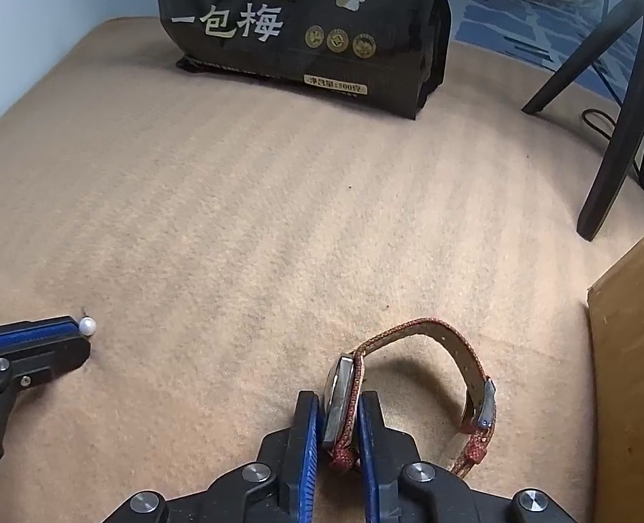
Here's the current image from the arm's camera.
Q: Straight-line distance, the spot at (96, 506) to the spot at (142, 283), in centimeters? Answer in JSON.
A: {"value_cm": 10.2}
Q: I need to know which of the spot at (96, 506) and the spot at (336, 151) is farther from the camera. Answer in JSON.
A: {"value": "spot at (336, 151)"}
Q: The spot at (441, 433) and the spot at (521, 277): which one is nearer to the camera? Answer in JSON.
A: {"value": "spot at (441, 433)"}
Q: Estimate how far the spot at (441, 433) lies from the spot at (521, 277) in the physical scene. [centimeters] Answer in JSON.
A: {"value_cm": 8.5}
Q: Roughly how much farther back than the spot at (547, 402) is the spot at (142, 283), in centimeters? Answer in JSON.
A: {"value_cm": 3.7}
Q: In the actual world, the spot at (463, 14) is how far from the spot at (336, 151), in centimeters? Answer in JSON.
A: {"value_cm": 45.2}
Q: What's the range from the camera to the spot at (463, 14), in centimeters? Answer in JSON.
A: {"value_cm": 44.4}
